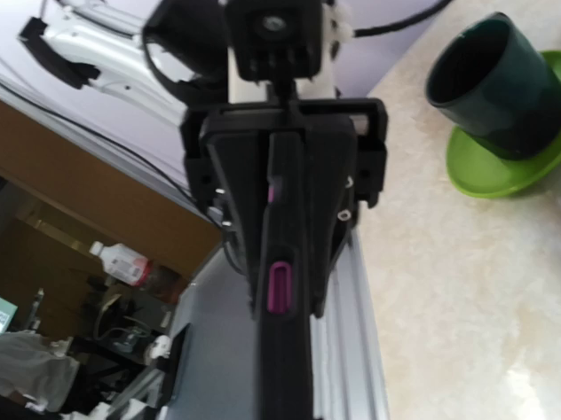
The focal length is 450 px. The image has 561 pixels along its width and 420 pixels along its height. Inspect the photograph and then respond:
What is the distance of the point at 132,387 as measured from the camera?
0.888m

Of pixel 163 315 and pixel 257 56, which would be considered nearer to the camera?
pixel 257 56

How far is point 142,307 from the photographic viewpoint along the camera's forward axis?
3.459 meters

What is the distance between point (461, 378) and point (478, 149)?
20.4 centimetres

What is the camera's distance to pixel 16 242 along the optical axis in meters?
4.600

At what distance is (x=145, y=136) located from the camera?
2.629ft

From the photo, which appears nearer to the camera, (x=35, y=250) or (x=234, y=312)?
(x=234, y=312)

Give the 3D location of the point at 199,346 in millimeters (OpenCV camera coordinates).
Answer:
(-139, 234, 753)

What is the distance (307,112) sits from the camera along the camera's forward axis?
21.2 centimetres

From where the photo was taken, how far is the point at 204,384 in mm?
650

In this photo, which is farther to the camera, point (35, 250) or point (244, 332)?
point (35, 250)

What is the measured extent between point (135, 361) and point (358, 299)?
3513mm

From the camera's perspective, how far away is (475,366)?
0.935 ft

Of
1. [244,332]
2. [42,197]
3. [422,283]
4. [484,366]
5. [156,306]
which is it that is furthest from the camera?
[156,306]

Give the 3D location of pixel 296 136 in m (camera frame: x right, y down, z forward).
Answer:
(0.007, -0.030, 0.182)

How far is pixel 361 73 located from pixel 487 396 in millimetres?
574

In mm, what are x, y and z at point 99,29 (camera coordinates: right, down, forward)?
(-168, -168, 388)

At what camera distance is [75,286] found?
472.9 centimetres

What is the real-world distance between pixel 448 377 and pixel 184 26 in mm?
294

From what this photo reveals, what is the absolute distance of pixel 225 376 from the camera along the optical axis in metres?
0.605

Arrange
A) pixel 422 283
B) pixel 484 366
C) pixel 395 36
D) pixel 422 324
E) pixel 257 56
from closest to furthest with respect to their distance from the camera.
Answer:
pixel 257 56, pixel 484 366, pixel 422 324, pixel 422 283, pixel 395 36

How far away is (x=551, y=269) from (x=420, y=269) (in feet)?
0.428

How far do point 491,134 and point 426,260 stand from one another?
0.410 ft
